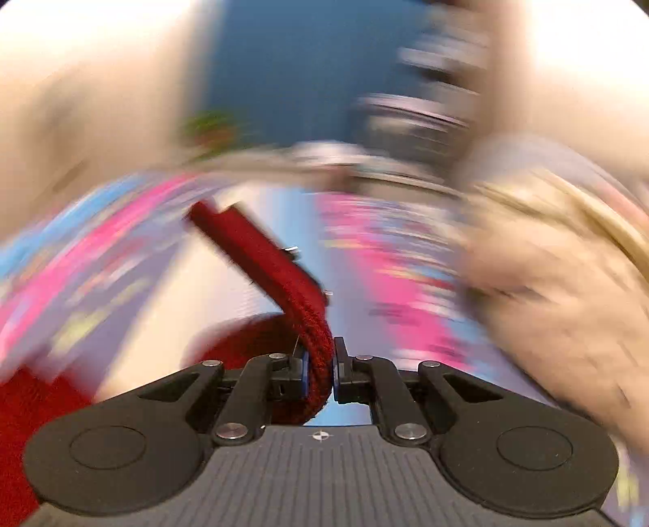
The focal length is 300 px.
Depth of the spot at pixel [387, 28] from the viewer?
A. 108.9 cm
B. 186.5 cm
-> B
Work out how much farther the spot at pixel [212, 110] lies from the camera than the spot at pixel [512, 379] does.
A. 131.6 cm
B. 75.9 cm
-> A
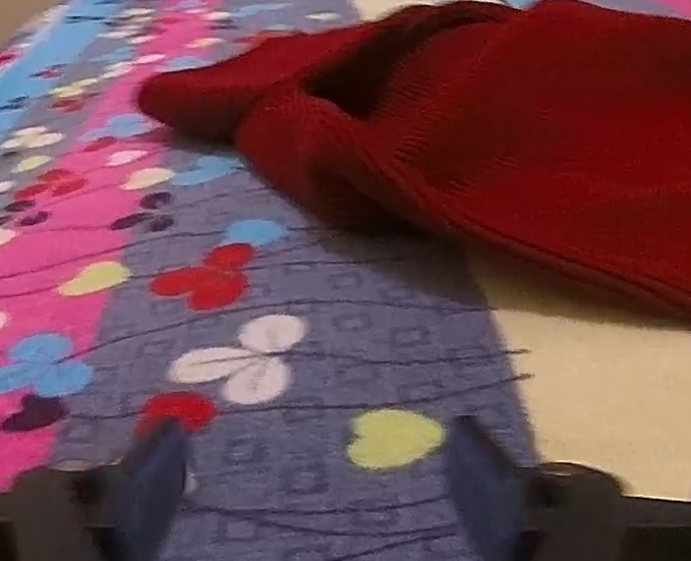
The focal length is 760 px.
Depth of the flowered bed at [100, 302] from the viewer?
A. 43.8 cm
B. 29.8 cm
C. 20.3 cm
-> A
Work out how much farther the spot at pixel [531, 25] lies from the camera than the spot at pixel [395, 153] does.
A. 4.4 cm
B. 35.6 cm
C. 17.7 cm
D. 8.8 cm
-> D
